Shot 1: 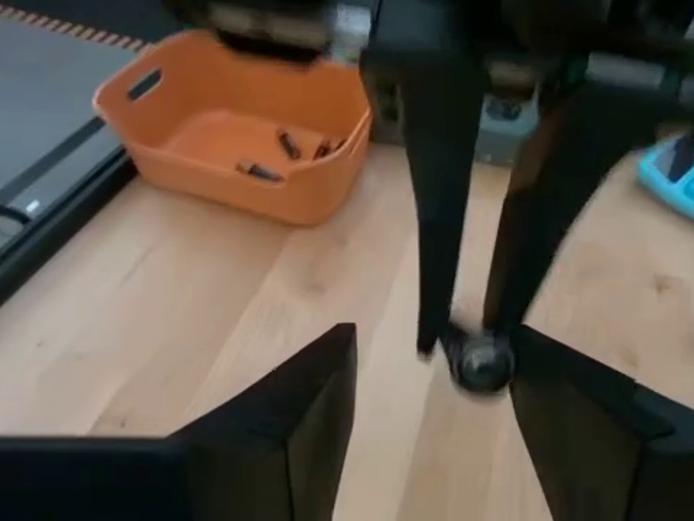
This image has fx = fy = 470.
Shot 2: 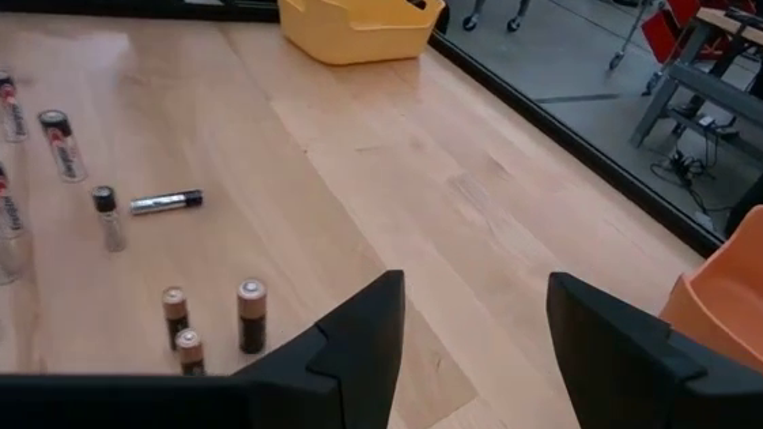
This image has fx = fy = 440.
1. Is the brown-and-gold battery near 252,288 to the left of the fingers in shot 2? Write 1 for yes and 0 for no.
1
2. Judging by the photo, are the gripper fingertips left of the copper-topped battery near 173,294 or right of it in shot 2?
right
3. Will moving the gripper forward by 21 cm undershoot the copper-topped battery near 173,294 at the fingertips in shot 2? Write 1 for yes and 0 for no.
0
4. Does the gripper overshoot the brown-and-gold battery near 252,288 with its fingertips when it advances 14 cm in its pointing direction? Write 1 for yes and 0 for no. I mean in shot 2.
1
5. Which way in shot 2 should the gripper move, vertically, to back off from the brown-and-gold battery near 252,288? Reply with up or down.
up
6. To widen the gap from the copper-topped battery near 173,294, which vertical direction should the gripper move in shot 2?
up
